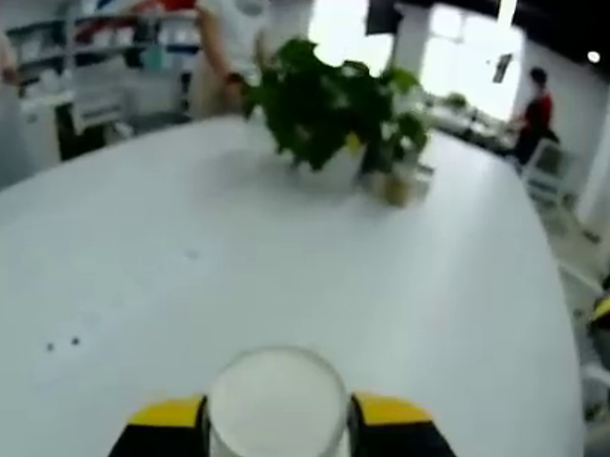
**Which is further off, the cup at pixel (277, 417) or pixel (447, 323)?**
pixel (447, 323)

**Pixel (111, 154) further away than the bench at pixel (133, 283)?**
yes

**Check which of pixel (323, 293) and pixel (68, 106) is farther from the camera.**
pixel (68, 106)

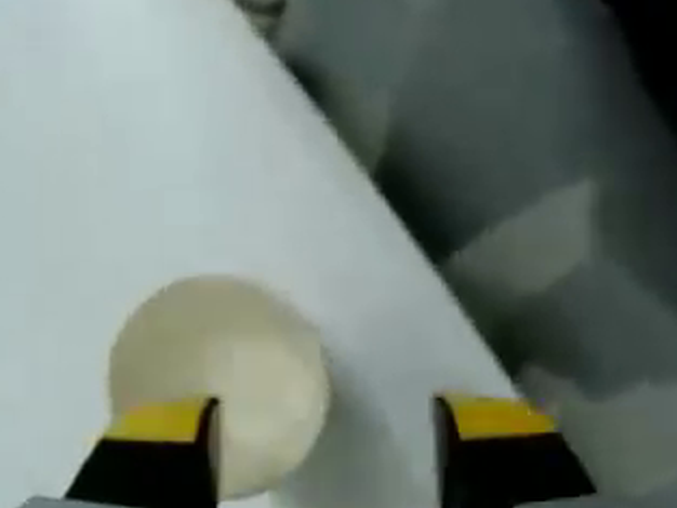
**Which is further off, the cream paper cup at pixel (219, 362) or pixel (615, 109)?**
pixel (615, 109)

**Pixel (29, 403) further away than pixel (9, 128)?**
no

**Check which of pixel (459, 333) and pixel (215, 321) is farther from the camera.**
pixel (459, 333)

